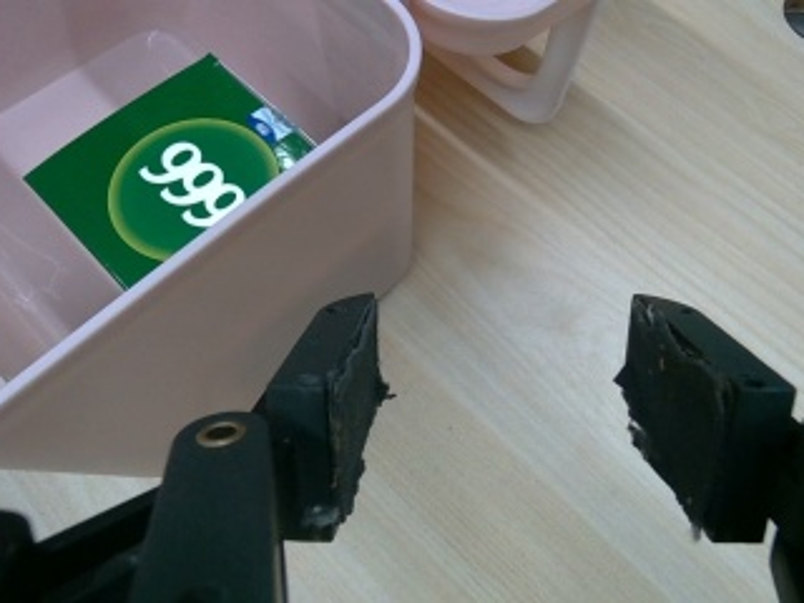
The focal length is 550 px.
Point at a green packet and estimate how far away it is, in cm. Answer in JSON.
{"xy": [174, 159], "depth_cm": 17.8}
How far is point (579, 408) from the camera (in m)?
0.236
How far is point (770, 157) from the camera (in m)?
0.289
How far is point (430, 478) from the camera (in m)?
0.223
